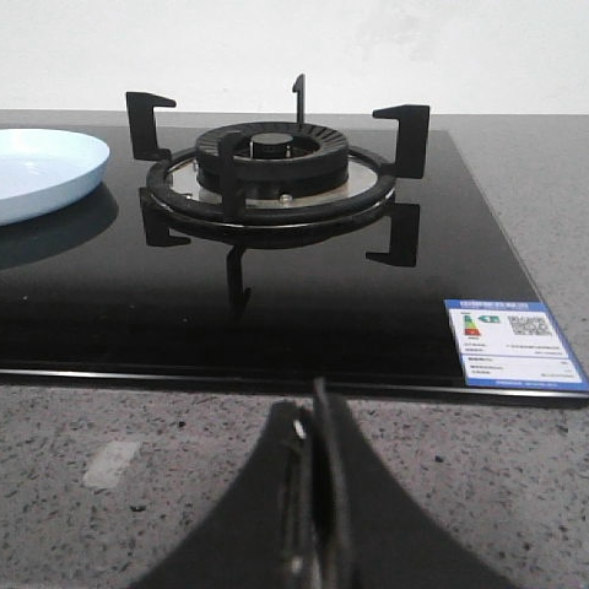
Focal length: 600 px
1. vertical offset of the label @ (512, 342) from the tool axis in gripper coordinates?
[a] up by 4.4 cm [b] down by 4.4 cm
[b] down by 4.4 cm
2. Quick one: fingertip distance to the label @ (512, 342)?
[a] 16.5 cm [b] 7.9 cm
[a] 16.5 cm
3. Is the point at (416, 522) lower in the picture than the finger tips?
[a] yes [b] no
[a] yes
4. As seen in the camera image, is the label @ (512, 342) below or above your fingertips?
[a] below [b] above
[b] above
